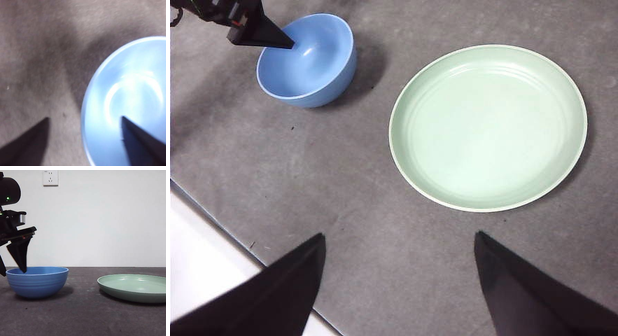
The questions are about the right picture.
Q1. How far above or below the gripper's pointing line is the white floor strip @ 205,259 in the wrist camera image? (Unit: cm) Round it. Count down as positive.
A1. 17

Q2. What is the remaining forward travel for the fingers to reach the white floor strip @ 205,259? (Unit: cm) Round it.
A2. 21

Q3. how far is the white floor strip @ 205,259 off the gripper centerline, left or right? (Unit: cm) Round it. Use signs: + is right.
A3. -23

